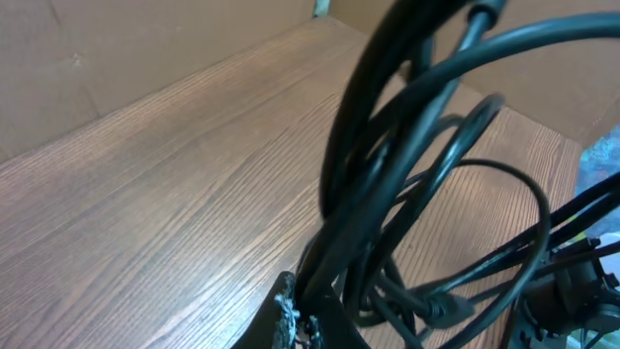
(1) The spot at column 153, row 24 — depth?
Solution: 22.7 inches
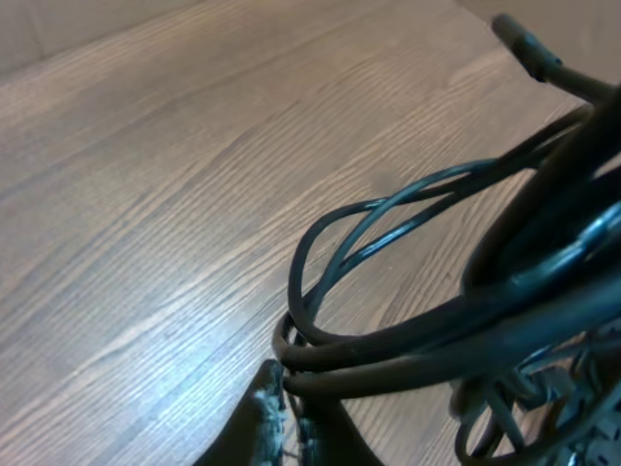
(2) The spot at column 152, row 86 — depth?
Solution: 22.3 inches
